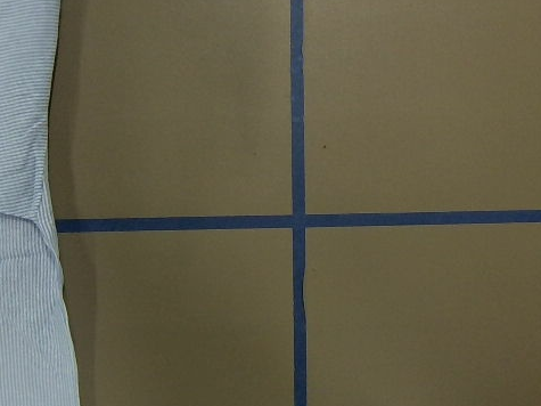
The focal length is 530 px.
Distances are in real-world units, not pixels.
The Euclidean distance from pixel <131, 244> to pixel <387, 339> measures 0.21 m.
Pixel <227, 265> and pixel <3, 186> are 0.17 m apart.
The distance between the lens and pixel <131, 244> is 0.40 m.
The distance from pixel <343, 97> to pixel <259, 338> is 0.20 m.
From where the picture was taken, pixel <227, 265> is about 0.40 m away.
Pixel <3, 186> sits 0.38 m from the camera.
